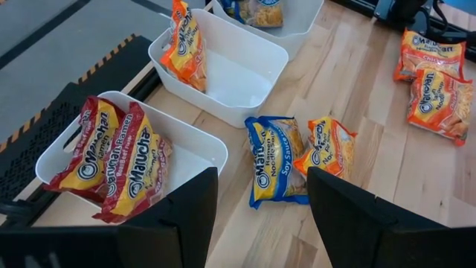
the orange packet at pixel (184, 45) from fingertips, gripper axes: left: 10 centimetres, then up: 6 centimetres, then forward: 29 centimetres
